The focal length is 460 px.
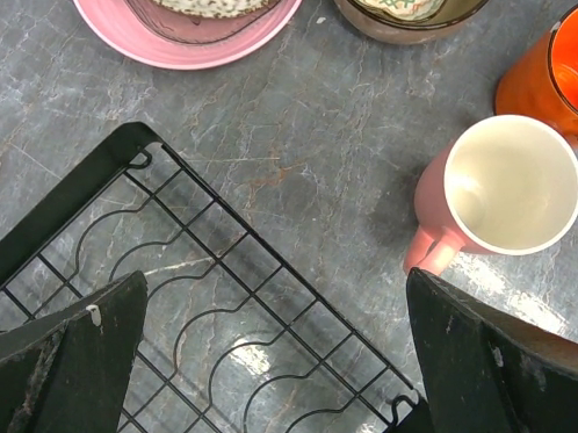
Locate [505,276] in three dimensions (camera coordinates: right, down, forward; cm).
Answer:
(17.2, 4.8, 36.3)

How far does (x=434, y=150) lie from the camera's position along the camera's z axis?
0.37 meters

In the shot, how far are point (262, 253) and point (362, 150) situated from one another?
116 mm

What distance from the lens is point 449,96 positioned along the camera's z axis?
0.38 m

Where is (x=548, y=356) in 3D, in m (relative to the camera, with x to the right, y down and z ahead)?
(0.045, 0.024, 0.079)

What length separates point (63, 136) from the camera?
370mm

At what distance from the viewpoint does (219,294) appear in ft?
1.17

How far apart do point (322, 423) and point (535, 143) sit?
0.813 feet

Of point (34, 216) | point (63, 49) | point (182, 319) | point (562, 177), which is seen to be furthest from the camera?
point (63, 49)

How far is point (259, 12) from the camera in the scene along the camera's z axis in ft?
1.20

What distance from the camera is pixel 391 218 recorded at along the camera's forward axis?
366 millimetres

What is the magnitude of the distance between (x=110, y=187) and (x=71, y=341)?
292 mm

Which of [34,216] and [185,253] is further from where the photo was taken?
[185,253]

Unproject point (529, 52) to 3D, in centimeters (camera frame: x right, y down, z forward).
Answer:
(17.2, -11.7, 32.8)

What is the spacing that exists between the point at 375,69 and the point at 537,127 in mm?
150

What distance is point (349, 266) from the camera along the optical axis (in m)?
0.36

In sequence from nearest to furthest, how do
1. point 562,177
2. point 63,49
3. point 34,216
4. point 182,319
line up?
point 562,177 → point 34,216 → point 182,319 → point 63,49

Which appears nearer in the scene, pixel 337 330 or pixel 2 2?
pixel 337 330

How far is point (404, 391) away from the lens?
13.83 inches

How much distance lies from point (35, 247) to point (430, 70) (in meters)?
0.34

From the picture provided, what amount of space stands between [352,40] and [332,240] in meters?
0.17

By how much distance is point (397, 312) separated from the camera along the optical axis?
35.8 cm
